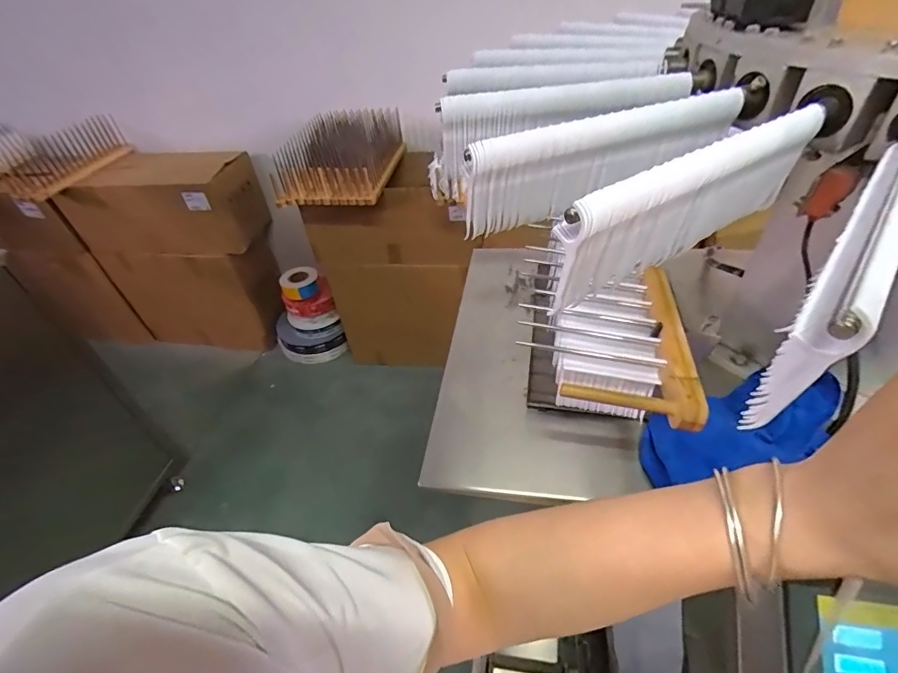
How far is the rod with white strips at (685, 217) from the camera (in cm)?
26.1
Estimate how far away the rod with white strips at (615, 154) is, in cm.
32.1
